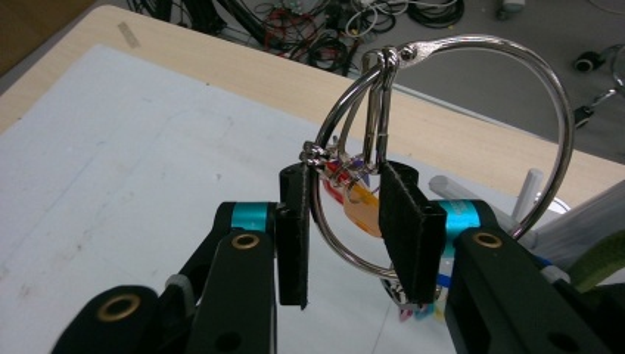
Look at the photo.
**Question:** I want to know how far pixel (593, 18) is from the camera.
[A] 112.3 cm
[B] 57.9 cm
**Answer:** A

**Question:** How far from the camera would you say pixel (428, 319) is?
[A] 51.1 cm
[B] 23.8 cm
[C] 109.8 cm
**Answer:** B

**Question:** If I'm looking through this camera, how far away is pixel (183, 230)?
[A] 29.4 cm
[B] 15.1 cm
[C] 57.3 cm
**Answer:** A

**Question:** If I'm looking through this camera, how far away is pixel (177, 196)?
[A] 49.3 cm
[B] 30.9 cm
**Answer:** B

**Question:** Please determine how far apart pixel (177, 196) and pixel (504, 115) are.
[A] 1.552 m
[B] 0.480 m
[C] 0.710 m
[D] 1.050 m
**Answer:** D

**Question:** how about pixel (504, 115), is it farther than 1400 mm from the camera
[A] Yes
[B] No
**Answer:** B

